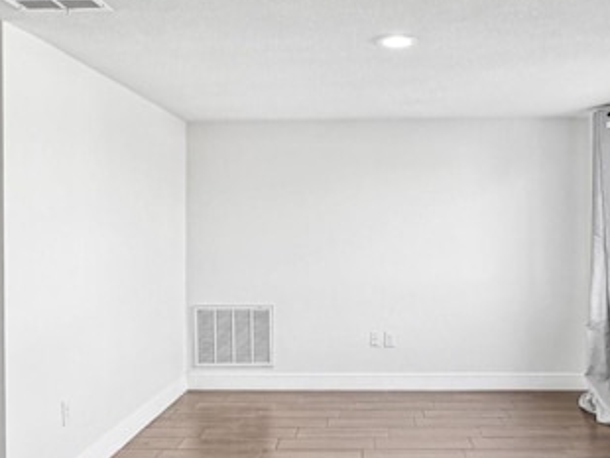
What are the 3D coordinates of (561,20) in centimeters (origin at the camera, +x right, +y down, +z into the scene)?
(114, -92, 326)

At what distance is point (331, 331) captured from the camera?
6.41 metres

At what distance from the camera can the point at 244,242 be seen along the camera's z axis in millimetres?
6485

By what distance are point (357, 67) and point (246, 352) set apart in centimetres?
305

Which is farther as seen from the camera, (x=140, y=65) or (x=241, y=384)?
(x=241, y=384)

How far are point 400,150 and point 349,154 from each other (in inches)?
17.1

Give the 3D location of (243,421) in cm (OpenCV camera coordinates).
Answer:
(-43, 137, 542)

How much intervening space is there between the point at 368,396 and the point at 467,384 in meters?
0.85

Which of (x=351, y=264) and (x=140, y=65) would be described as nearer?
(x=140, y=65)

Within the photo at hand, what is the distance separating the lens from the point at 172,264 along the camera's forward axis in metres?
6.11

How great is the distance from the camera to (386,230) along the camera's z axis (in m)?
6.36

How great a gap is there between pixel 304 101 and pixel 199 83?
3.04 feet

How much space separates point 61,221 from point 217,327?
106 inches

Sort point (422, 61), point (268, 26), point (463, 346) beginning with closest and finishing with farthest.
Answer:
point (268, 26) → point (422, 61) → point (463, 346)

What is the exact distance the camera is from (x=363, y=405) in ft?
19.0

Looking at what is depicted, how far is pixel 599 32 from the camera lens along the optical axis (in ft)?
11.4

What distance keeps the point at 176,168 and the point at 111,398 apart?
216 cm

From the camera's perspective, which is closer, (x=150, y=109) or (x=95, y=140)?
(x=95, y=140)

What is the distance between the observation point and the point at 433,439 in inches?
191

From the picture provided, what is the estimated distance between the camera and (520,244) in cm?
623

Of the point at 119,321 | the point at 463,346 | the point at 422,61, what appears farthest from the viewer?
the point at 463,346

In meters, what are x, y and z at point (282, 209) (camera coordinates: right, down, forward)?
(-0.18, -0.17, 6.45)

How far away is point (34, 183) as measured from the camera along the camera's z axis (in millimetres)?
3713
